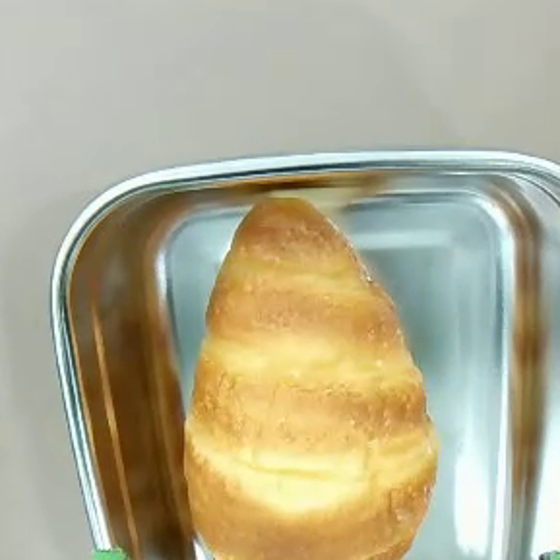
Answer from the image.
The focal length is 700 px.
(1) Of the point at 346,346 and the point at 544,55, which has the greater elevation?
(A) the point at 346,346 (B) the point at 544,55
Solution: A
